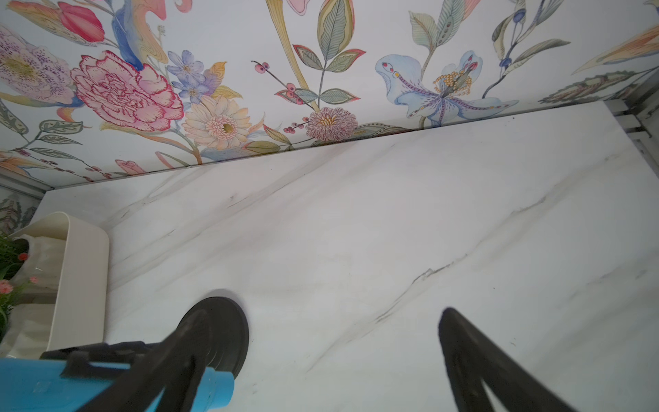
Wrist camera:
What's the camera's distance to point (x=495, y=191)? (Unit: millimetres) 322
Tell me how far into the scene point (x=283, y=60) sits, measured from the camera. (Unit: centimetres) 30
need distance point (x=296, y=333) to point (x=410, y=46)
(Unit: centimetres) 37
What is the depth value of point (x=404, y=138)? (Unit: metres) 0.39
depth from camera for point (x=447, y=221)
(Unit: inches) 13
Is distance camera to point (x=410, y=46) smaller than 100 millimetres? nope
